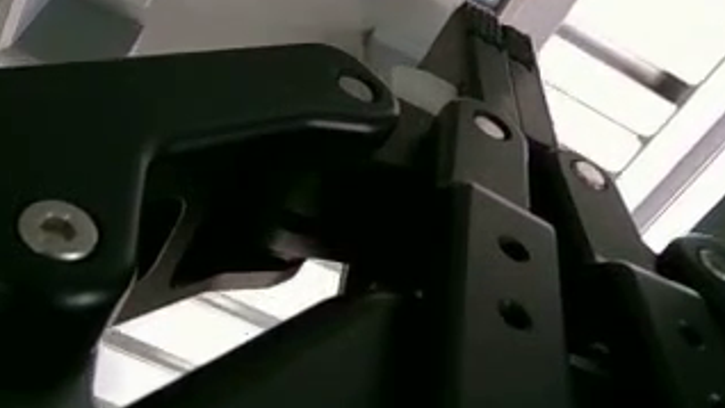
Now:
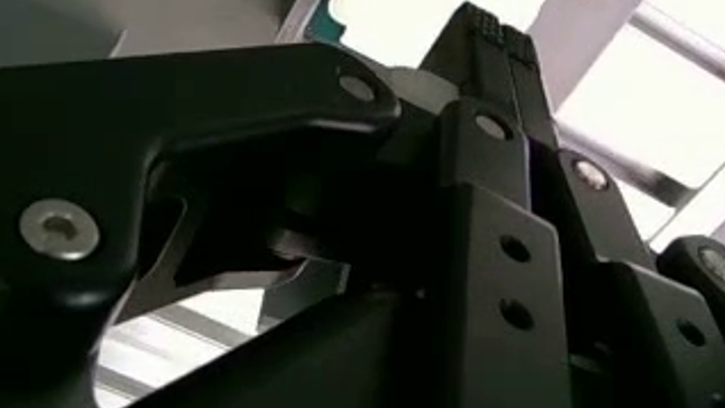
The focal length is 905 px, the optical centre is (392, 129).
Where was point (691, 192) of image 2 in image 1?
[691, 88]
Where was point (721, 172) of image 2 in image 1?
[718, 69]
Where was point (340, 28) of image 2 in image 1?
out of view
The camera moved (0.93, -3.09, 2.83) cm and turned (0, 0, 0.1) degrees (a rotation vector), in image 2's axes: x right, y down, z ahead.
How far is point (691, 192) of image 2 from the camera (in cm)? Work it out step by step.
Same point in image 1: (691, 88)
Lens distortion: small
Without the rotation = (691, 88) rotated by (0, 0, -0.1) degrees = (691, 87)
Shift in y = 87 − 192 = -105 px
Pixels from centre = 87 − 129 = -42 px
Depth = (focal length × move down − pixels from centre × move ahead) / shift = (905 × (-3.09) − (-42) × 2.83) / (-105) = (-2796.45 − (-118.86)) / (-105) = -2677.59 / (-105) = 25.5 cm
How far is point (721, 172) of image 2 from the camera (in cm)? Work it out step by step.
Same point in image 1: (718, 69)
Lens distortion: small
Without the rotation = (718, 69) rotated by (0, 0, -0.1) degrees = (718, 68)
Shift in y = 68 − 172 = -104 px
Pixels from centre = 68 − 129 = -61 px
Depth = (focal length × move down − pixels from centre × move ahead) / shift = (905 × (-3.09) − (-61) × 2.83) / (-104) = (-2796.45 − (-172.63)) / (-104) = -2623.82 / (-104) = 25.2 cm
